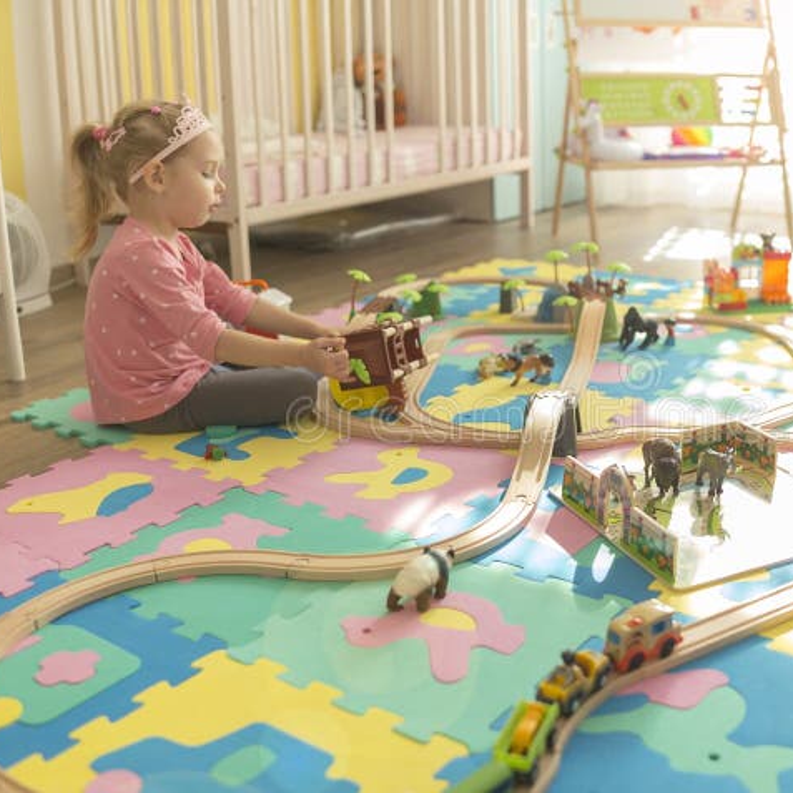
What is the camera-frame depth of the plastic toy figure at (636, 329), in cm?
249.6
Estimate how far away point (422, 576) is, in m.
1.376
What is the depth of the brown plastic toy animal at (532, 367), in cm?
225.6
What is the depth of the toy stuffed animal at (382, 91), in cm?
389.6
